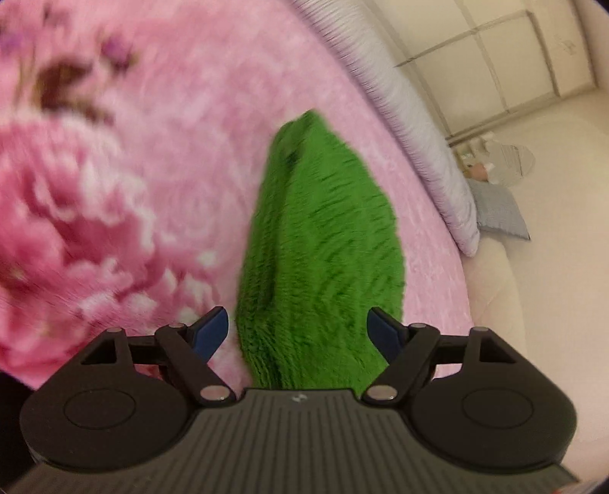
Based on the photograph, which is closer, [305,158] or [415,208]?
[305,158]

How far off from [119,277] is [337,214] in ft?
0.537

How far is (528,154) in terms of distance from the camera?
5.085ft

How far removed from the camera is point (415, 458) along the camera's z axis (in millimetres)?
40

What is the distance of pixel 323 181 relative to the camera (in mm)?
230

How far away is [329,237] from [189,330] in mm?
129

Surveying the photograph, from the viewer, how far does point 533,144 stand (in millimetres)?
1550

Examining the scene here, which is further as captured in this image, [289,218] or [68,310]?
[289,218]

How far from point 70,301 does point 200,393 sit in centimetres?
8.6

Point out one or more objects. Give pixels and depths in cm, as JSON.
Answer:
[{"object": "green knitted garment", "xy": [324, 251], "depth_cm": 19.8}, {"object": "grey pillow", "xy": [496, 209], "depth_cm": 127.9}, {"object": "pink floral bedspread", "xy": [133, 182], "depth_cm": 13.8}]

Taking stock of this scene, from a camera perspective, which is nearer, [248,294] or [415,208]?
[248,294]

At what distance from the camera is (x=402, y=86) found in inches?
33.15

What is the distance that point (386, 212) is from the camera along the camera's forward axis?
314mm

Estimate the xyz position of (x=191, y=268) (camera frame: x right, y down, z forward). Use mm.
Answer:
(-66, 13, 157)

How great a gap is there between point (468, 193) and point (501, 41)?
1.458 metres

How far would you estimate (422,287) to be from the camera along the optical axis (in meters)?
0.589

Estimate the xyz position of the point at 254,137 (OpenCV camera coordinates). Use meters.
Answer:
(-0.048, -0.105, 0.257)

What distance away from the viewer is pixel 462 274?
124.4cm
